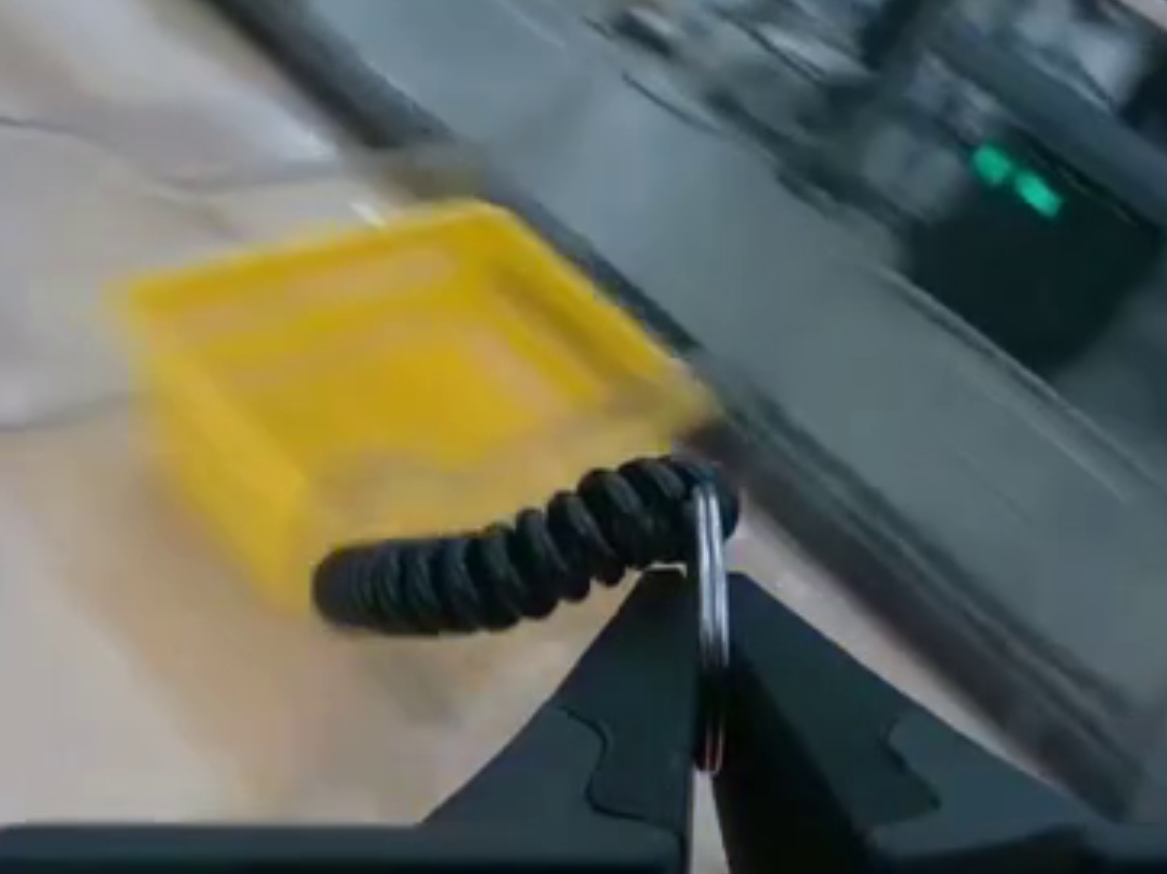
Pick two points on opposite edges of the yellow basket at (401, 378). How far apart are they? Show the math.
Actual size ≈ 15.1 cm
Edges: (160, 471), (591, 282)
Size in pixels = sqrt((591 - 160)^2 + (471 - 282)^2) = 471 px
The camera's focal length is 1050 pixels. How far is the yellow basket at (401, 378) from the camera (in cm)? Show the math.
Distance from the camera = focal length * actual size / size in pixels = 1050 * 15.1 / 471 = 33.7 cm
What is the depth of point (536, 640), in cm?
31.5
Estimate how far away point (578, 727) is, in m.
0.07
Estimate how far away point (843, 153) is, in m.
3.01
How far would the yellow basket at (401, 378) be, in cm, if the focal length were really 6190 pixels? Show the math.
Distance from the camera = focal length * actual size / size in pixels = 6190 * 15.1 / 471 = 198.4 cm
